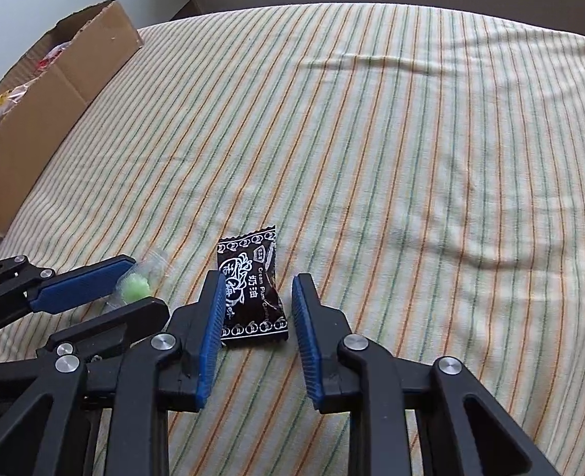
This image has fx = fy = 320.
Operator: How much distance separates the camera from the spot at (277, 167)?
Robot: I'd say 161 mm.
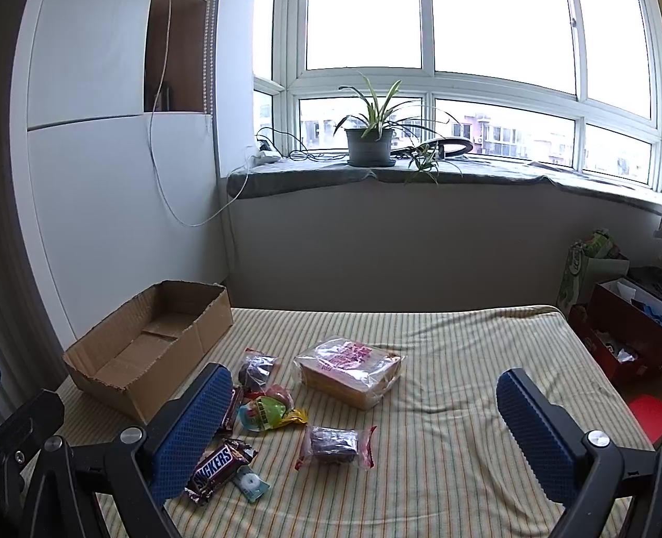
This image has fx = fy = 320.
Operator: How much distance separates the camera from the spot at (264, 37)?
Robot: I'd say 1217 mm.
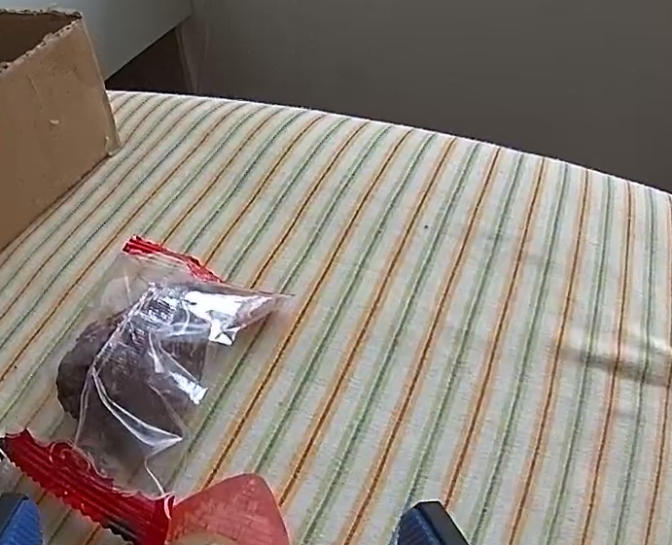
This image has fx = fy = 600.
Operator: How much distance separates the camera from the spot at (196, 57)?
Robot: I'd say 757 mm.
